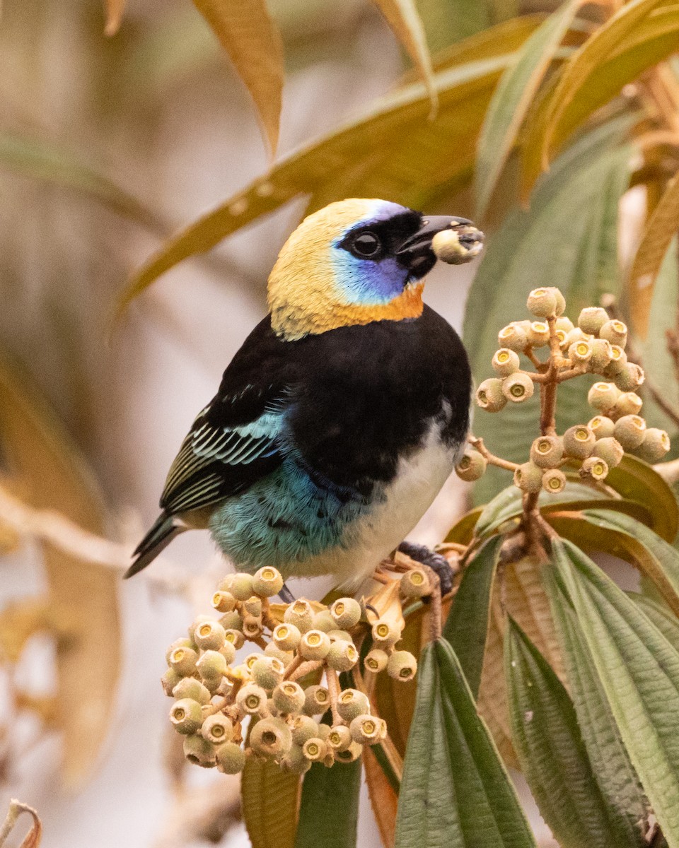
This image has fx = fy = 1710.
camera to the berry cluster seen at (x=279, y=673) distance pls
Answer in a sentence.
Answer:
Along the camera's viewing axis, the berry cluster seen at (x=279, y=673) is 0.310 m out.
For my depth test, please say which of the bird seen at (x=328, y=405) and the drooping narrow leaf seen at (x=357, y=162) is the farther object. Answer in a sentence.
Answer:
Depth comparison of the bird seen at (x=328, y=405) and the drooping narrow leaf seen at (x=357, y=162): the farther is the drooping narrow leaf.
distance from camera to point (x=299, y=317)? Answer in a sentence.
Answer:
Point (x=299, y=317) is at a depth of 0.392 m.
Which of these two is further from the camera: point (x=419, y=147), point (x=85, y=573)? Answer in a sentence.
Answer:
When point (x=419, y=147) and point (x=85, y=573) are compared by camera distance, the farther is point (x=85, y=573).
